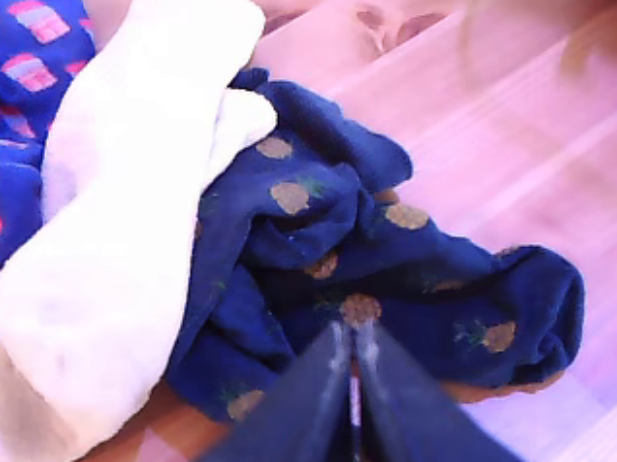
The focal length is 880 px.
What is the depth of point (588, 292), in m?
0.354
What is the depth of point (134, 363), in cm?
26.8
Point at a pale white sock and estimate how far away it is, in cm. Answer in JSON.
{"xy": [150, 125], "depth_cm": 34.8}
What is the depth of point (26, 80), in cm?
38.9
